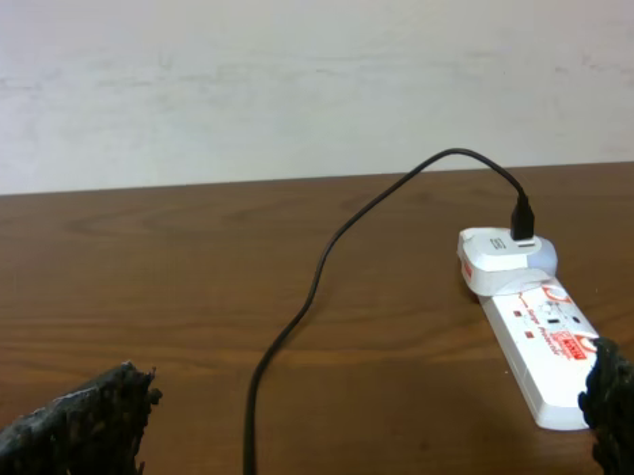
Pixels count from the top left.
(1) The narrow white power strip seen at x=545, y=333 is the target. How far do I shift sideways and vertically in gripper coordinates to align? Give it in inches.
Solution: right by 5.1, down by 4.4
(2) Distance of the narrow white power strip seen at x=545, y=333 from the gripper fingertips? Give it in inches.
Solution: 9.8
